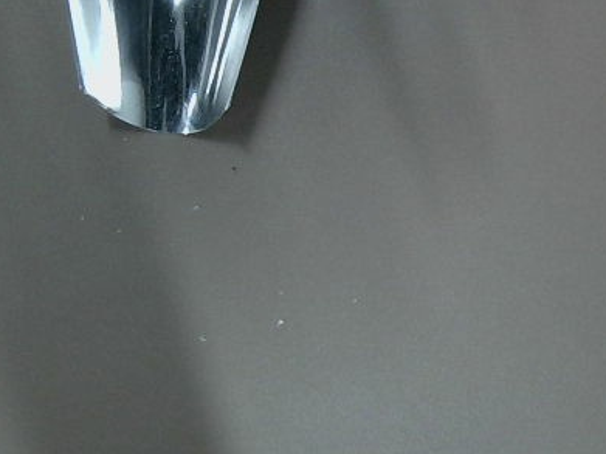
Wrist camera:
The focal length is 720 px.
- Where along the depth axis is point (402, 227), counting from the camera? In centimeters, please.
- 35.1 centimeters
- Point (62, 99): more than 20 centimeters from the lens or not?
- yes
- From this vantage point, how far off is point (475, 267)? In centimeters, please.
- 34.9 centimeters
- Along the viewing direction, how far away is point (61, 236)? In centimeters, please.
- 36.0 centimeters
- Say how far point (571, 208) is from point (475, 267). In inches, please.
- 2.2 inches
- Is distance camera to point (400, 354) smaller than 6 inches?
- no
